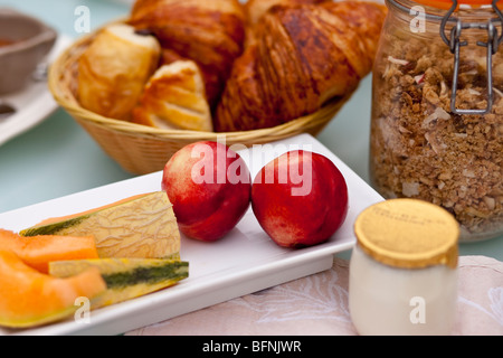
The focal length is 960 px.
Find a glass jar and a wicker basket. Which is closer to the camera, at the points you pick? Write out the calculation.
Glass jar: at (404, 270), depth ≈ 56.1 cm
Wicker basket: at (153, 139), depth ≈ 75.9 cm
Compare the depths: 56.1 < 75.9
Closer: glass jar
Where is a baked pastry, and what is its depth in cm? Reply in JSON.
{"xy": [115, 71], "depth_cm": 80.7}
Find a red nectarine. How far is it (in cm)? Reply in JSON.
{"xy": [207, 189], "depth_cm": 65.2}
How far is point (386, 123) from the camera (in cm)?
71.5
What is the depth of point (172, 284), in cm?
62.4
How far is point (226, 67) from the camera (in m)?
0.846
